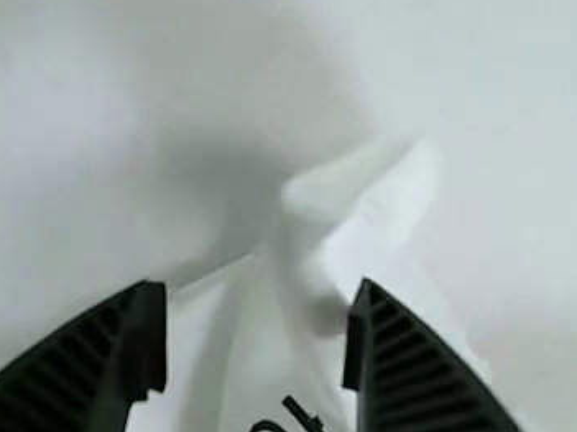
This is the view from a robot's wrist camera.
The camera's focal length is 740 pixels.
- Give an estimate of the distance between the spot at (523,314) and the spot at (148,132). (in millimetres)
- approx. 113 mm
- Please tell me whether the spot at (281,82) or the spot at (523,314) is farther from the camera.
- the spot at (523,314)
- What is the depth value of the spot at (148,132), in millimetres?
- approx. 178 mm
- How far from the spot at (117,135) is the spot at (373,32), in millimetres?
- approx. 67 mm
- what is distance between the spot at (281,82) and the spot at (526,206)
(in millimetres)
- approx. 73 mm
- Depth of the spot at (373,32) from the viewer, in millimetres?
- approx. 183 mm
